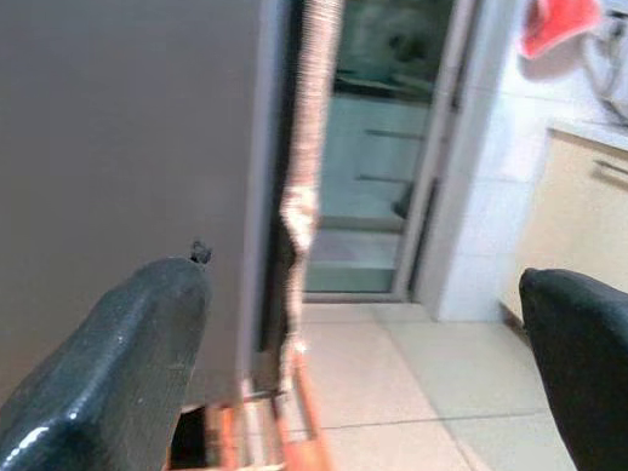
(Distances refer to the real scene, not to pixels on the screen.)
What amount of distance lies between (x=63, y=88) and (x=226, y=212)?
110 mm

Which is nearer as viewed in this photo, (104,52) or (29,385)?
(29,385)

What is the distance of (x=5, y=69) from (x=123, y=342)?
24.6cm

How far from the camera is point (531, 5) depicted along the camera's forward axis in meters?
1.245

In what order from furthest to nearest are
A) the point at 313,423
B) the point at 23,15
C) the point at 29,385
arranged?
the point at 313,423 → the point at 23,15 → the point at 29,385

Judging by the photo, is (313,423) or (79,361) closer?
(79,361)

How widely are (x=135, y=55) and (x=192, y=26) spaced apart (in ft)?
0.110

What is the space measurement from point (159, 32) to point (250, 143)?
0.076 metres

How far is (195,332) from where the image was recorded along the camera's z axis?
93 millimetres

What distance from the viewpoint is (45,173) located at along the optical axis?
27.6 centimetres

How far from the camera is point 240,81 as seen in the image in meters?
0.275

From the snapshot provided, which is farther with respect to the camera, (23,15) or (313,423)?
(313,423)

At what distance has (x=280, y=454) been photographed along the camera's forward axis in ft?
1.183

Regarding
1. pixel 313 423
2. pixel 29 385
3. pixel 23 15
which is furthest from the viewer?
pixel 313 423

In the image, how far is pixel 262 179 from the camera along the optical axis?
0.301 m

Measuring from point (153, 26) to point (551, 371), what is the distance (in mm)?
248

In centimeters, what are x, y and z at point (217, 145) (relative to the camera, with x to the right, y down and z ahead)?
(-5.6, -5.2, 28.8)

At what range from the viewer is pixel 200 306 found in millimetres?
94

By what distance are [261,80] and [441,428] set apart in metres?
1.068

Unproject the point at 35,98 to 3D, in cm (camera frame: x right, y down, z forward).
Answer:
(-14.5, -7.2, 25.9)

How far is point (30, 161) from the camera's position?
271 mm

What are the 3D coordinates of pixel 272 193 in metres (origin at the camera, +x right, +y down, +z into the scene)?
(-0.026, -0.026, 0.306)

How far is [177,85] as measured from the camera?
0.884ft
